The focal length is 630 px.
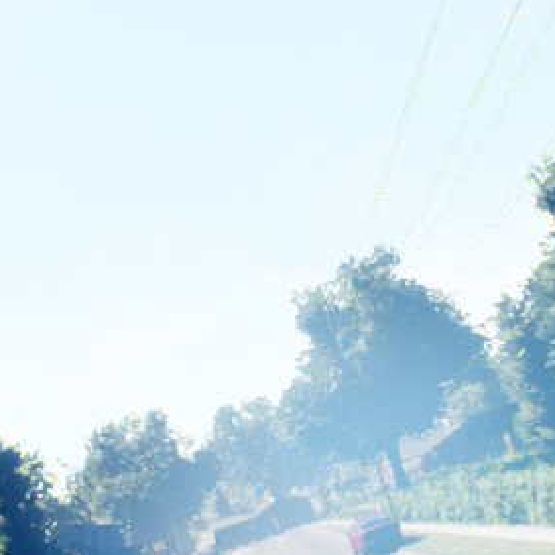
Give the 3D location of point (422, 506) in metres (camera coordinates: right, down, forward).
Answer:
(7.62, 12.14, 31.07)

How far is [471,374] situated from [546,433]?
29.3 m

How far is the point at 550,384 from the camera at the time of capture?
40.3 m

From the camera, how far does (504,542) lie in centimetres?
1712

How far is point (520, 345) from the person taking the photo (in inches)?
1658

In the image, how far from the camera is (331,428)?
59815mm

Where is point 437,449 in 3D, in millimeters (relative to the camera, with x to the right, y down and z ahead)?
(19888, 21578, 74239)

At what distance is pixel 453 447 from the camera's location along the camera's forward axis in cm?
7430

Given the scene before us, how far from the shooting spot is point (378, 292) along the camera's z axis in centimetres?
5694

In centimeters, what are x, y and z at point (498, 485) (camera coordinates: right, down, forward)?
(763, 720, 2033)

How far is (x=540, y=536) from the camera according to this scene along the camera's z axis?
16165mm

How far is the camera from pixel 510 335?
138ft

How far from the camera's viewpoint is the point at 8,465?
47246 millimetres
